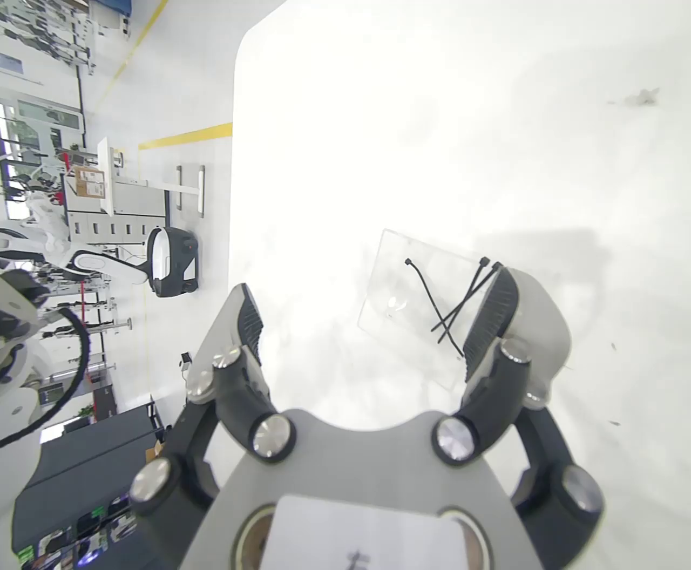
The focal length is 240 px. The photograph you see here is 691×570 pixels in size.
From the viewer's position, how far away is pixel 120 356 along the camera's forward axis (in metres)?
4.282

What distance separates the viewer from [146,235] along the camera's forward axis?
2685mm

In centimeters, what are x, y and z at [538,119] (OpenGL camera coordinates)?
(11.3, 9.6, -15.7)

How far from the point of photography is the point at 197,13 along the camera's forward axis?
6.789 ft

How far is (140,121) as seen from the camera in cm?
326.2

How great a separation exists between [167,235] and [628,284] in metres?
2.885

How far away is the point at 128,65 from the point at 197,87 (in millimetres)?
2533

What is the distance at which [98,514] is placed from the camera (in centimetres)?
289.0

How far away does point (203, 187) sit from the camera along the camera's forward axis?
224.4cm

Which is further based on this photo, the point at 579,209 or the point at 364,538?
the point at 579,209

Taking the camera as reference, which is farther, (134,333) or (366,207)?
(134,333)

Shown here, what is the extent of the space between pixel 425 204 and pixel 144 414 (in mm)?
5743

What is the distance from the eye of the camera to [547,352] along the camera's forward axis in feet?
0.248

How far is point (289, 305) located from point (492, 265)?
26.3 cm

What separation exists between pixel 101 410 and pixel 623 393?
6.809 meters

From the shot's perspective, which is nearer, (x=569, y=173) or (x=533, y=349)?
(x=533, y=349)

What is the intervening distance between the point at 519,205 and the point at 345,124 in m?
0.199

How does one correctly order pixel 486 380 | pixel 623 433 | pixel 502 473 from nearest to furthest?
pixel 486 380 < pixel 623 433 < pixel 502 473

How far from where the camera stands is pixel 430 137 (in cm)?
20.4

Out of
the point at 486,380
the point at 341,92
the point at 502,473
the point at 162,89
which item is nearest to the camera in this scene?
the point at 486,380

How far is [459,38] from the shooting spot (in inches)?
7.38

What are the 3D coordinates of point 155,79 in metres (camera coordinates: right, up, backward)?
(-2.481, 2.202, -2.823)

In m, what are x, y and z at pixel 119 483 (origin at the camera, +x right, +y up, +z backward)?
(-3.232, -2.828, -3.112)
